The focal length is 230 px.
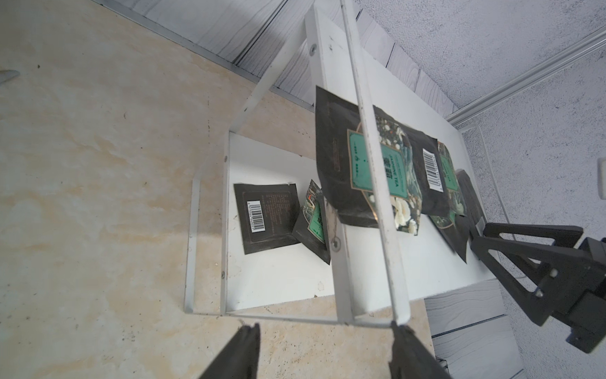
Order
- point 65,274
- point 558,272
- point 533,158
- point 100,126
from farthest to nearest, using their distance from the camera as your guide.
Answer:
point 533,158, point 100,126, point 65,274, point 558,272

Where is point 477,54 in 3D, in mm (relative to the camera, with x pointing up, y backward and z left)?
(321, -581, -445)

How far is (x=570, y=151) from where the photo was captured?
558 millimetres

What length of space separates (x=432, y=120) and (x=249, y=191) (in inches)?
9.11

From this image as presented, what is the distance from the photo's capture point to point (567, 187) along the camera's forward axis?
21.72 inches

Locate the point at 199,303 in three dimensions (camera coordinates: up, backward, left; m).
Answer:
(-0.165, -0.364, 0.158)

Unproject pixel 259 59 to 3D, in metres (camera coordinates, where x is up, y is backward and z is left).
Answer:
(0.263, -0.525, 0.092)

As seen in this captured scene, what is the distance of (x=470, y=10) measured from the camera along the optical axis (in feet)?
1.590

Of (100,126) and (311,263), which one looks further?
(100,126)

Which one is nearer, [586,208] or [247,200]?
[247,200]

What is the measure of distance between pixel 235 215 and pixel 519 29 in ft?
2.397

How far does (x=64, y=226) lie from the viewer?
1.007ft

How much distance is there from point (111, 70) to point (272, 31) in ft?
0.914

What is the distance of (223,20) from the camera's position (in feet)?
1.472

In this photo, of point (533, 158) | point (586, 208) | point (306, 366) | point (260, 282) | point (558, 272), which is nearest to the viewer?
point (558, 272)

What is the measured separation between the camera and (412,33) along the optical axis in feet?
1.737

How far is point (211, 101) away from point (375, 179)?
1.528 feet

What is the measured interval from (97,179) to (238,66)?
0.342 meters

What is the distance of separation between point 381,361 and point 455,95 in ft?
2.443

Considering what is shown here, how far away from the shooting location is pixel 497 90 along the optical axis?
67.0 cm

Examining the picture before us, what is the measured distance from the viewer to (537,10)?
0.485 meters

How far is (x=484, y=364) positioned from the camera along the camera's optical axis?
0.631m

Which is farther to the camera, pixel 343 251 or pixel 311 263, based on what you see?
pixel 311 263
